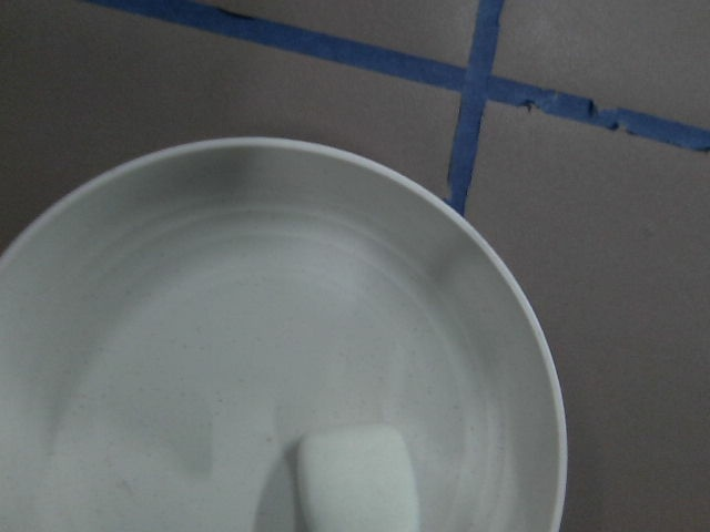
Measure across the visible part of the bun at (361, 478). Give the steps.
Actual size ≈ 4.3 cm
Edges: (296, 478), (415, 478)
Size in the image = 415 − 296 = 119 px
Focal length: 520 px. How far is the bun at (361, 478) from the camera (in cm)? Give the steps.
Depth = focal length × actual size / size in the image = 520 × 4.3 / 119 = 18.8 cm
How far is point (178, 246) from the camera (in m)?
0.186
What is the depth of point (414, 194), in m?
0.177
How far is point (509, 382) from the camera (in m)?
0.183
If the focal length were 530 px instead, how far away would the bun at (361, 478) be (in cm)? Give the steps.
Depth = focal length × actual size / size in the image = 530 × 4.3 / 119 = 19.2 cm
